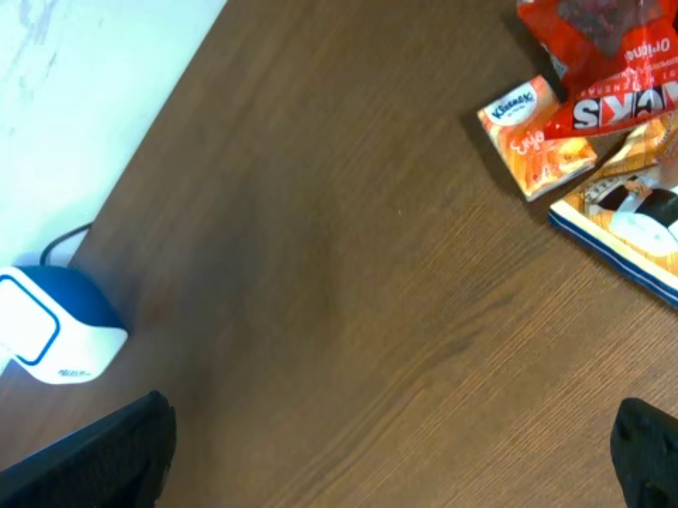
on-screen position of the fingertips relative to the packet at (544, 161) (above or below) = below
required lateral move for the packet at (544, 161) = right
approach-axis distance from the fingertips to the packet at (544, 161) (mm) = 240
